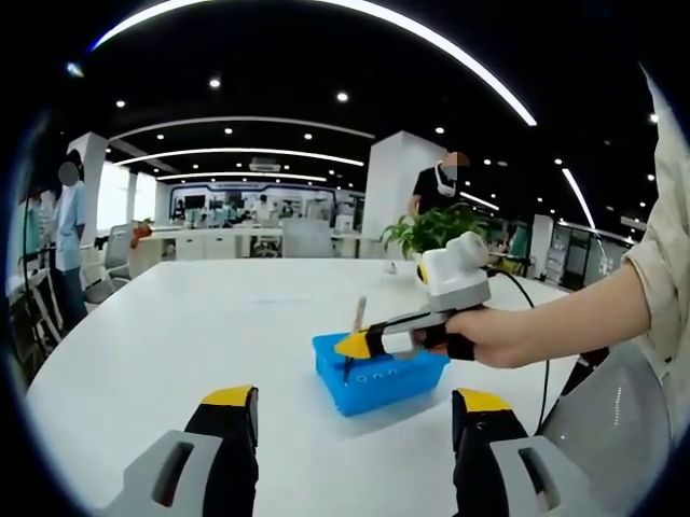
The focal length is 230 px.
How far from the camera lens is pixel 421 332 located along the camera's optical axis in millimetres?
216

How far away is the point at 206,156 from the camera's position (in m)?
3.974

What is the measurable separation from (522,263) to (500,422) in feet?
6.570

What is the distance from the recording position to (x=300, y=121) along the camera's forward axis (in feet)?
9.729

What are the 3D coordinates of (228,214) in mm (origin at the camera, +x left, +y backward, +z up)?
(3018, -4539, 1515)

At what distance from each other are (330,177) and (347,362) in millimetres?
5211

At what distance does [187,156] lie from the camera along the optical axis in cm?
371.0

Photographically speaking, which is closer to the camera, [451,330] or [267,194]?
[451,330]

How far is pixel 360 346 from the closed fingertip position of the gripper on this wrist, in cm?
12.4

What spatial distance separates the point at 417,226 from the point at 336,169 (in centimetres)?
474.0

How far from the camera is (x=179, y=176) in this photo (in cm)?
406.6

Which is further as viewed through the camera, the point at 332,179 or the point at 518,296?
the point at 332,179

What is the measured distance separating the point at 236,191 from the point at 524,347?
5.719m

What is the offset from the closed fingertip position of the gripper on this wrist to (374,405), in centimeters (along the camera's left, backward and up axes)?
(-1.8, -13.3, -9.6)

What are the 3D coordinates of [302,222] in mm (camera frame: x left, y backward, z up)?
(458, -1816, 478)

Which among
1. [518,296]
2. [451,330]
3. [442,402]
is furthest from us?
[518,296]

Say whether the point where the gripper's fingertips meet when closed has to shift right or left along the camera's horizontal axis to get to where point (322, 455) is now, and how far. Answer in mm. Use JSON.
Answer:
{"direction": "left", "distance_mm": 38}

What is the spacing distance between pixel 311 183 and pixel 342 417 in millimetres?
5320

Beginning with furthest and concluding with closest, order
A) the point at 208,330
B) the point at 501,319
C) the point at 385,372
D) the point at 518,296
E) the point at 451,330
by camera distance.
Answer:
1. the point at 518,296
2. the point at 208,330
3. the point at 385,372
4. the point at 451,330
5. the point at 501,319

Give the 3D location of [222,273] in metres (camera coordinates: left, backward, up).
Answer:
(0.507, -0.750, 0.025)

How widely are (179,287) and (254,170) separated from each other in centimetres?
505.4

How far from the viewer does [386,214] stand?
3139mm

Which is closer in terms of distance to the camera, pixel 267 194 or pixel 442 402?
pixel 442 402

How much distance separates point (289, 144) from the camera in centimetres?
406.9

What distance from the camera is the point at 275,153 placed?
14.140 feet

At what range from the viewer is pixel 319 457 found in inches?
6.89

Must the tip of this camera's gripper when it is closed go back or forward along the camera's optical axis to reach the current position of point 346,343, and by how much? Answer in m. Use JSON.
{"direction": "forward", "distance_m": 0.135}
